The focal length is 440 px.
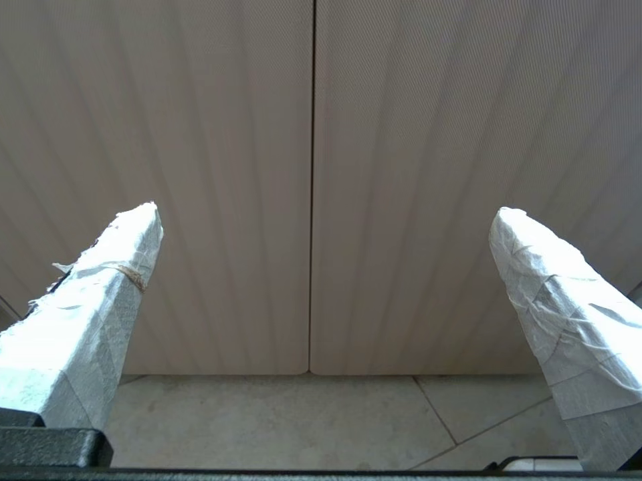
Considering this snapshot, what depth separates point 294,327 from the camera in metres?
0.647

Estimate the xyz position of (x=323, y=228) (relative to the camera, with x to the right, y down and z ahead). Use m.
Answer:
(0.002, -0.013, 0.478)

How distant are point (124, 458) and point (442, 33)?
0.784 metres

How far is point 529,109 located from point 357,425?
0.603m

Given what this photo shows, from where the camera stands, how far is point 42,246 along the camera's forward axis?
48.9cm

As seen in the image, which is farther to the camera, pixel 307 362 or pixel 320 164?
pixel 307 362

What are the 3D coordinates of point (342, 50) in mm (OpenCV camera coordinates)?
(15, -141, 328)

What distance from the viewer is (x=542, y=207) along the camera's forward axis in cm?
46.6

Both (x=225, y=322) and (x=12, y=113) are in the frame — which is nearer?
(x=12, y=113)

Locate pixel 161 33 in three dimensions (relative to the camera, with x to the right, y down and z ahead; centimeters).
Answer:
(-11.6, -15.1, 31.1)

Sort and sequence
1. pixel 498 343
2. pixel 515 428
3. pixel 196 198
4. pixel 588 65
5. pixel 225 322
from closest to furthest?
pixel 588 65
pixel 196 198
pixel 225 322
pixel 498 343
pixel 515 428

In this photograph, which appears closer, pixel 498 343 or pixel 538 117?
pixel 538 117

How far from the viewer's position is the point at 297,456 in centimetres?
73.5

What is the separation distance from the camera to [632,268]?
557 millimetres

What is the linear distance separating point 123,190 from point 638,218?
539 millimetres

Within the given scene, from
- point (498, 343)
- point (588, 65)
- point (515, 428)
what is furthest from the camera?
point (515, 428)

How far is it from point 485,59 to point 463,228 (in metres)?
0.194

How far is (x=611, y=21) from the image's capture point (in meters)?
0.323

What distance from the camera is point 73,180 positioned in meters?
0.414

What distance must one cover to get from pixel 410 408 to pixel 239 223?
0.527m

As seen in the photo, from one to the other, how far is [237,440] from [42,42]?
66.5 cm

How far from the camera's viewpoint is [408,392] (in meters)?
0.819

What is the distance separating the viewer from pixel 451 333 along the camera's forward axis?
0.674 meters
